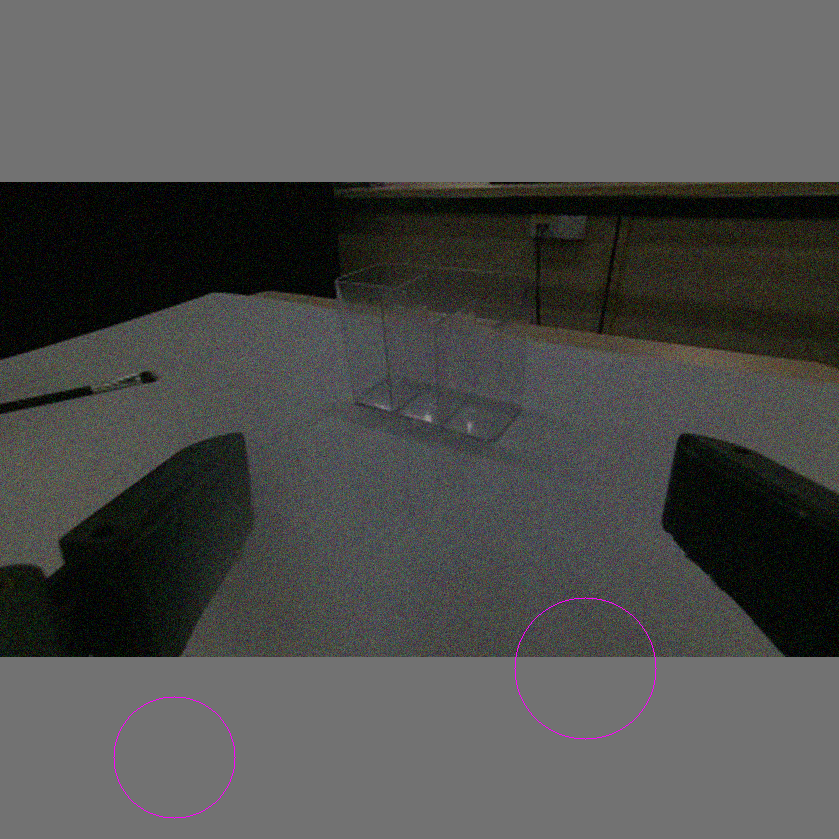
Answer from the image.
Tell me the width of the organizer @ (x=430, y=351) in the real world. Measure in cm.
13.2 centimetres

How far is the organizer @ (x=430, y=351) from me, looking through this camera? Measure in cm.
28.5 centimetres

